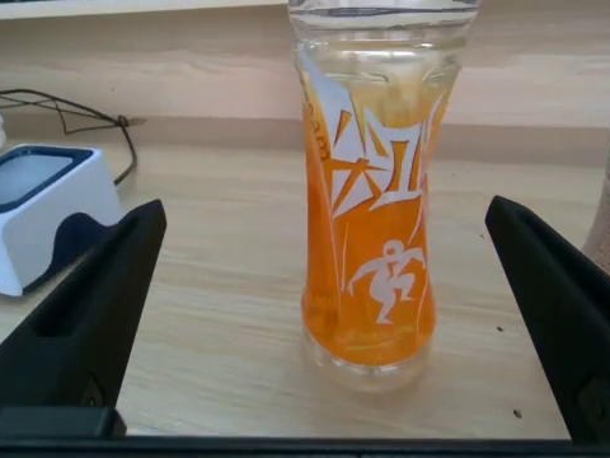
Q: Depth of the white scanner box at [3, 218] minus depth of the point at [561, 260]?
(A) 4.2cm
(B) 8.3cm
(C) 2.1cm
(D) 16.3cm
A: D
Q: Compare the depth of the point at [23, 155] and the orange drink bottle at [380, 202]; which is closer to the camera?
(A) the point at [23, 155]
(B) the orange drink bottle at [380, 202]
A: B
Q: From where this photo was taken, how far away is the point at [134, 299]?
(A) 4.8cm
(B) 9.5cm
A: B
